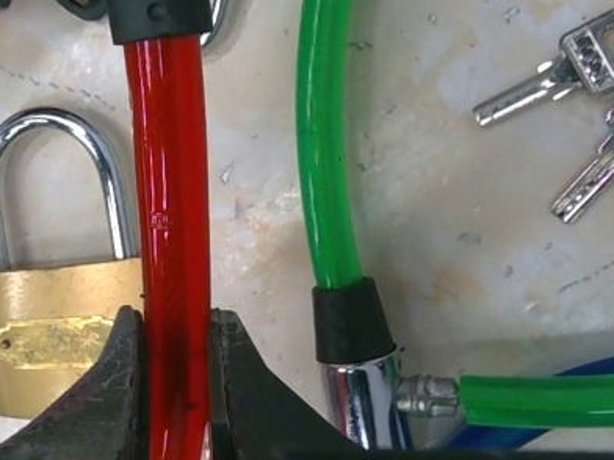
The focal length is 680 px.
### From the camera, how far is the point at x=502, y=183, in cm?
18.7 cm

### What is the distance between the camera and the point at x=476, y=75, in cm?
18.5 cm

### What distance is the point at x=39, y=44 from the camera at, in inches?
8.3 in

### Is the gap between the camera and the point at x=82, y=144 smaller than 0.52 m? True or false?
true

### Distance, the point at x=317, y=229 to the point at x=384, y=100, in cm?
4.1 cm

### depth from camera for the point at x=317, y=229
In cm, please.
18.1 cm

